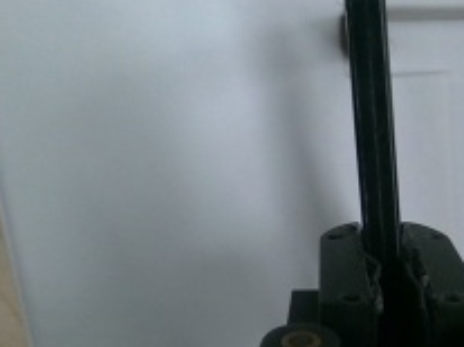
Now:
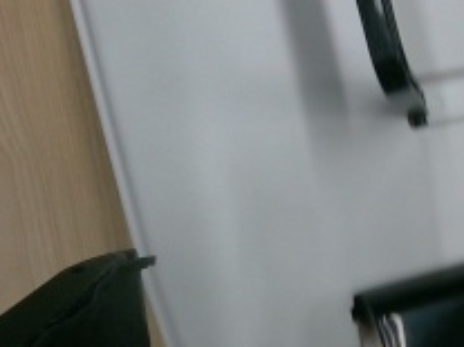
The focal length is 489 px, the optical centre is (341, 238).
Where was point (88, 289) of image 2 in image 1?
on the gripper
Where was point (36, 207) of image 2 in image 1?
out of view
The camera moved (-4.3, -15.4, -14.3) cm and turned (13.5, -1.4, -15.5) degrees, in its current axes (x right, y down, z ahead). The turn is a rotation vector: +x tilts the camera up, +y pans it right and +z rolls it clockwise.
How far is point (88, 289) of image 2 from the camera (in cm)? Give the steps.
Match in image 1: it moves with the camera, so can't triangulate
Depth ≈ 7.3 cm
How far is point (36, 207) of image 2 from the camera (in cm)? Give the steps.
Match in image 1: out of view, so can't triangulate
Depth ≈ 25.7 cm
